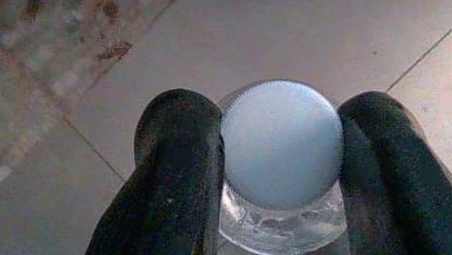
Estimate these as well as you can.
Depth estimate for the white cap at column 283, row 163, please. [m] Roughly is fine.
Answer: 0.09 m
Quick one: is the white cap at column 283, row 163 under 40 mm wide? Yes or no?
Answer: Yes
